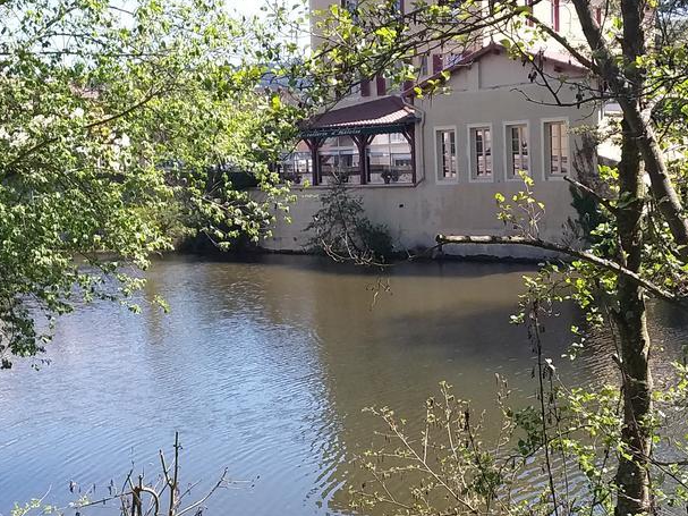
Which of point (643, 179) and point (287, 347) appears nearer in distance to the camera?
point (643, 179)

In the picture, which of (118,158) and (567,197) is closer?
(118,158)

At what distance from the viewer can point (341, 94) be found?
399 centimetres

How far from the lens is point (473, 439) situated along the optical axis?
211 inches

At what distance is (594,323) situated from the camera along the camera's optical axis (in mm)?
5598

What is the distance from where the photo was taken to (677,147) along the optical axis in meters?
5.05

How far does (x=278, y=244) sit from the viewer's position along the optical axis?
3448cm

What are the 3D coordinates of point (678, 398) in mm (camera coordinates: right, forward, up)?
(1677, 4823, -705)

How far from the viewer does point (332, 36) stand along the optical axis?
3.95 metres

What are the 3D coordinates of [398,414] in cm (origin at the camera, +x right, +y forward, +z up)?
(72, 1274, -204)

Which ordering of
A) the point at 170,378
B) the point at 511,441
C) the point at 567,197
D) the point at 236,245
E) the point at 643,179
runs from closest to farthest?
the point at 643,179 < the point at 511,441 < the point at 170,378 < the point at 567,197 < the point at 236,245

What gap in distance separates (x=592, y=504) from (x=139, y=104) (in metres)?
4.82

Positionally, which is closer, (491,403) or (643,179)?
(643,179)

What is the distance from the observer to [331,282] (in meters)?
26.3

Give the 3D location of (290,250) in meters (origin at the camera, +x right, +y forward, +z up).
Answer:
(-1.82, 34.04, 0.27)

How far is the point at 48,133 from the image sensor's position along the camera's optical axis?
7588mm

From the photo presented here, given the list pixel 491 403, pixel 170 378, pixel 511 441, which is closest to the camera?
pixel 511 441

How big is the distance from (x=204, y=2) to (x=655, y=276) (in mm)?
4692

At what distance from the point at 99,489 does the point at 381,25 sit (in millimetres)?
8058

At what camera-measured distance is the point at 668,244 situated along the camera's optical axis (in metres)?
4.74

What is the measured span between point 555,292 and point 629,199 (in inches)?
43.9

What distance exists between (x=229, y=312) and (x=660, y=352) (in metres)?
10.7

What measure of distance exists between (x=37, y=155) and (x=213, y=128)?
1.35 meters
